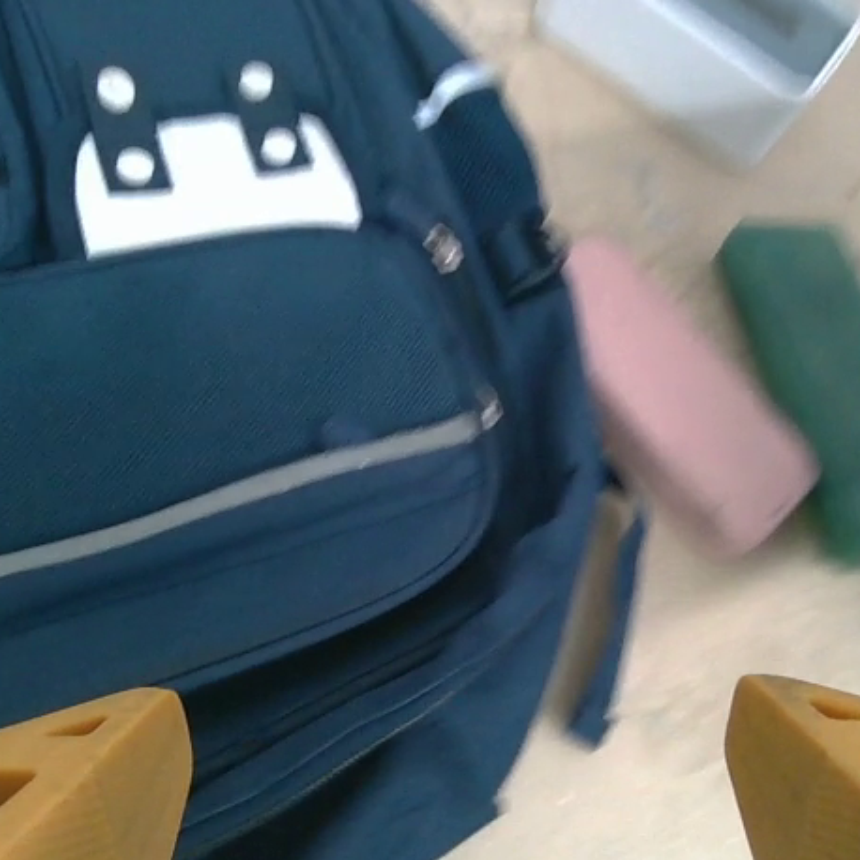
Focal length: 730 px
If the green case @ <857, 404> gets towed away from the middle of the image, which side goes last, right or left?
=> left
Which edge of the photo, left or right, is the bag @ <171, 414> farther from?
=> right
